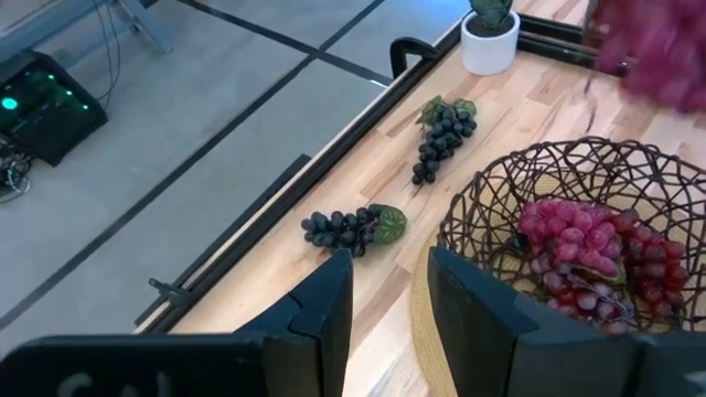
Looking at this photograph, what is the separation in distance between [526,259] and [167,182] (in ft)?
6.468

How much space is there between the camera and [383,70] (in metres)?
2.064

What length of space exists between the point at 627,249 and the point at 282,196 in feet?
1.512

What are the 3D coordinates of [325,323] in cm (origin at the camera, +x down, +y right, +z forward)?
(2.1, -0.5, 6.3)

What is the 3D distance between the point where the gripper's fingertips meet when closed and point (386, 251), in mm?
398

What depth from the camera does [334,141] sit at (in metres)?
0.622

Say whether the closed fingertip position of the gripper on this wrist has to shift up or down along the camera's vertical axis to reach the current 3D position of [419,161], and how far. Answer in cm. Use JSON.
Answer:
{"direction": "up", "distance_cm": 8.4}

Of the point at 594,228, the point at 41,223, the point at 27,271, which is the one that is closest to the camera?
the point at 594,228

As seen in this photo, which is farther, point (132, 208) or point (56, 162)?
point (56, 162)

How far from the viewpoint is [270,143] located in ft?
6.329

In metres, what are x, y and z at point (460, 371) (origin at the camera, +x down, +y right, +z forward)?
(0.039, 0.024, 0.082)

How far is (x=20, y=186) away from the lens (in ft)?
7.299

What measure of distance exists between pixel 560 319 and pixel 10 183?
10.319ft

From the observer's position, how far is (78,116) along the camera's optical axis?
228.9 cm

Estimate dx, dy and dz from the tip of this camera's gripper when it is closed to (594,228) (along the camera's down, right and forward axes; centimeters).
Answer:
(0.9, 23.6, 25.8)

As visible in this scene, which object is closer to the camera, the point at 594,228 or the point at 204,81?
the point at 594,228

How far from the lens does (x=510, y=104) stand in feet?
1.964

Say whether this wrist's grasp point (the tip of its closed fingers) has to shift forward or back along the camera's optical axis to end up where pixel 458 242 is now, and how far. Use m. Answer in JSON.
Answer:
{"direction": "forward", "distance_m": 0.315}

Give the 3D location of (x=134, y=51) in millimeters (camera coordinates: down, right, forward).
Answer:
(-1200, -1769, 2812)

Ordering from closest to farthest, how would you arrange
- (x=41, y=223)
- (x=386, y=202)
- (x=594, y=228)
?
1. (x=594, y=228)
2. (x=386, y=202)
3. (x=41, y=223)

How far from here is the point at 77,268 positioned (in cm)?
175.9

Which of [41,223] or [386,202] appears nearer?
[386,202]

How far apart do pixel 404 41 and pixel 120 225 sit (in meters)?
1.822

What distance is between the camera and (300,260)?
524 mm

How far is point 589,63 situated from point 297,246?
57.4cm

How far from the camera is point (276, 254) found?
0.539 m

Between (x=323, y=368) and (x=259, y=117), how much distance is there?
215.6 centimetres
